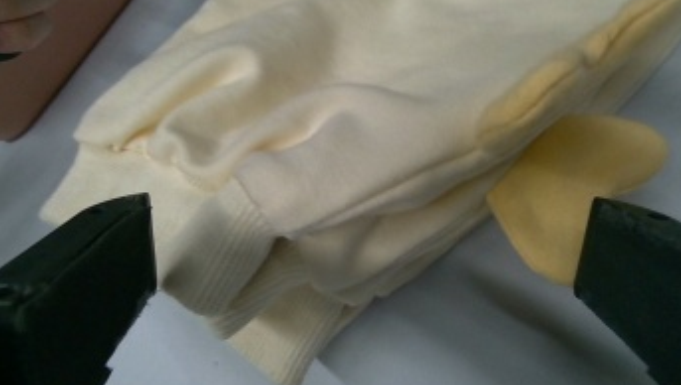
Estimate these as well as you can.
Question: The folded cloth at 378,135 or the spot at pixel 525,294, which one's closer?
1) the folded cloth at 378,135
2) the spot at pixel 525,294
Answer: 1

Question: Give me the range from the camera to the spot at pixel 356,278.
1) 0.107 m
2) 0.177 m
Answer: 1

Question: The spot at pixel 537,195 closer than the spot at pixel 197,66?
1) Yes
2) No
Answer: 1

Question: Depth order question: does the spot at pixel 646,12 come after the spot at pixel 92,155 going away from the camera?
1) Yes
2) No
Answer: 2

Question: Kindly provide the distance between the folded cloth at 378,135 and the spot at pixel 197,66.
1) 0.066 m
2) 0.015 m
3) 0.031 m
4) 0.142 m
Answer: 1

